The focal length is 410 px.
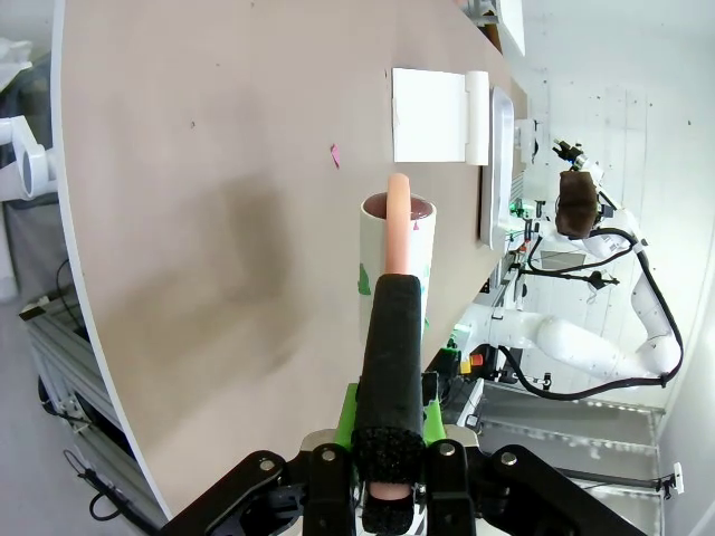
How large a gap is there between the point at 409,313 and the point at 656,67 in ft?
13.34

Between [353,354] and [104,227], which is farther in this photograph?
[353,354]

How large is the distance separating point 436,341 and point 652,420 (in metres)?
4.58

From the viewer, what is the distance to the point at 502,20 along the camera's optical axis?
0.96 meters

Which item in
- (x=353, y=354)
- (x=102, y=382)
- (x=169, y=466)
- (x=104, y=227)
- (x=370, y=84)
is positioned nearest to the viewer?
(x=104, y=227)

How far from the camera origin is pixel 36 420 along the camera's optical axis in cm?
75.1

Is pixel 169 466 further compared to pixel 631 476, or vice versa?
pixel 631 476

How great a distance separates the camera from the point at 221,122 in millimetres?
217

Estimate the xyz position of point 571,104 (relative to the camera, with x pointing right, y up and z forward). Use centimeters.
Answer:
(198.1, 157.4, 317.0)

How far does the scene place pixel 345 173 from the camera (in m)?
0.34

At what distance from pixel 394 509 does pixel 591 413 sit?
477.3cm

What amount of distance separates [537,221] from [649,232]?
6.576 ft

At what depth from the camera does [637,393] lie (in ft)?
12.19

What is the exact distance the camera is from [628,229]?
40.17 inches

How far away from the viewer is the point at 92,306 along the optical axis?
164 mm

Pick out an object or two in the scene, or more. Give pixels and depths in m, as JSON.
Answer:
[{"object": "lint roller", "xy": [393, 239], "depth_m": 0.192}]

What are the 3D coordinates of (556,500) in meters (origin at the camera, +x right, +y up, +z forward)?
(0.050, -0.057, 0.083)

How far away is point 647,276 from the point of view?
0.97m
